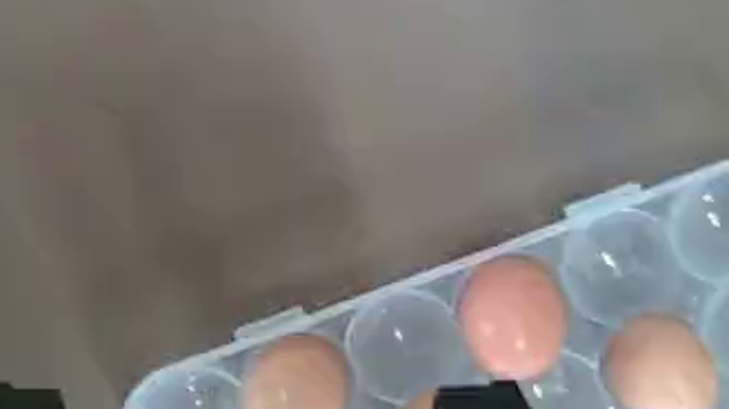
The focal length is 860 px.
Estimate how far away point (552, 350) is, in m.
0.335
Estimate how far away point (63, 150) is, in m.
0.375
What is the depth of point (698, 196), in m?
0.355
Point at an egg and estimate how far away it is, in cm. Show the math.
Position in the image: (512, 301)
Edge pixels: (461, 317), (565, 317)
Apparent span = 565 - 461 = 104 px
Actual span ~ 4.1 cm
Distance = focal length * actual span / apparent span = 860 * 4.1 / 104 = 33.9 cm
